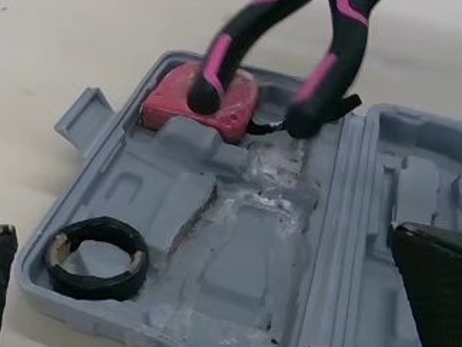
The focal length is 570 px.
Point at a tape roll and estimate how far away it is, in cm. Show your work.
Location: (93, 284)
Opposite edges: (44, 258), (149, 258)
Apparent span = 149 - 44 = 105 px
Real span ≈ 4.3 cm
Distance = focal length × real span / apparent span = 570 × 4.3 / 105 = 23.3 cm
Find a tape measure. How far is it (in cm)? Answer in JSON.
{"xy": [233, 112], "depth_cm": 30.7}
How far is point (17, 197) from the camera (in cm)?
28.3
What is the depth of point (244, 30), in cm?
24.2
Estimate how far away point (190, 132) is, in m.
0.300
